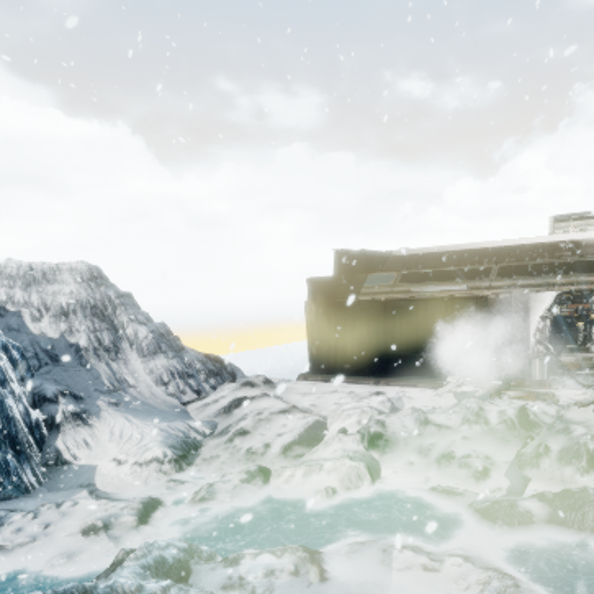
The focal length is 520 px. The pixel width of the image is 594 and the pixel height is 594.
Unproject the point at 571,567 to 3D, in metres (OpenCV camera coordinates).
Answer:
(4.30, 4.24, 7.18)

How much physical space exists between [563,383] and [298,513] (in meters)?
8.34

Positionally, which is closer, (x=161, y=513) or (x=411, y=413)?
(x=161, y=513)

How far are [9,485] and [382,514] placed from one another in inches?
323

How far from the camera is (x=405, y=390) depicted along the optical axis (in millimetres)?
16244

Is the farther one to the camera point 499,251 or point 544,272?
point 544,272

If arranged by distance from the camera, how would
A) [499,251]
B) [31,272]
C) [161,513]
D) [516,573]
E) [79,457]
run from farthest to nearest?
[31,272] > [499,251] > [79,457] > [161,513] > [516,573]

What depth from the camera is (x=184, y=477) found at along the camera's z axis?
12925mm

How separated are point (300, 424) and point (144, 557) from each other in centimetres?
644

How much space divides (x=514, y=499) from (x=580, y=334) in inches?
525

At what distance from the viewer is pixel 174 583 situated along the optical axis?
22.0ft

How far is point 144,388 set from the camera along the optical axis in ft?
58.0

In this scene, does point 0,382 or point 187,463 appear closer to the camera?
point 187,463

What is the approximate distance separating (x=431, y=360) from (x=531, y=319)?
3728 millimetres

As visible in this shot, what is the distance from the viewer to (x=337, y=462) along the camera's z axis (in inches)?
441

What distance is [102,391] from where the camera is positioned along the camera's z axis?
16.5 m

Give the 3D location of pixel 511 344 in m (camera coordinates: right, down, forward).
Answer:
(6.60, 1.47, 15.18)

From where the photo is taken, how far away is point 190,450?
549 inches

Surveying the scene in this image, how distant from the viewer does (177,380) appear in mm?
18303

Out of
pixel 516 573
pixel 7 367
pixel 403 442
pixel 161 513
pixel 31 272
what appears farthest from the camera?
pixel 31 272

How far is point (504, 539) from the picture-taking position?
7927 millimetres

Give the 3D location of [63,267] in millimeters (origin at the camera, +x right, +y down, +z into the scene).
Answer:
(-7830, -804, 19934)

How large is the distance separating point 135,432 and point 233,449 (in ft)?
9.48
